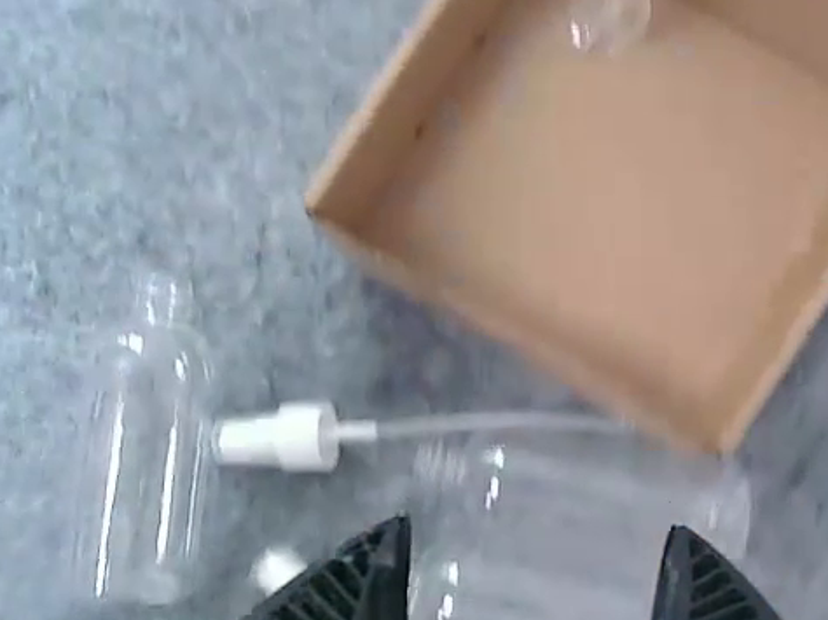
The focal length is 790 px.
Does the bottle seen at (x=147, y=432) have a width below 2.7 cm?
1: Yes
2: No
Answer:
2
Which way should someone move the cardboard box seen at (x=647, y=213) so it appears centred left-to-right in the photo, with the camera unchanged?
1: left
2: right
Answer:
1
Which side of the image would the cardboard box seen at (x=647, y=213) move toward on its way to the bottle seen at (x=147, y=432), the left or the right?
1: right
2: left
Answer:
2
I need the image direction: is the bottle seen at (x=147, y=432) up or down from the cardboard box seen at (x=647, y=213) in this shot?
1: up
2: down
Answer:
2
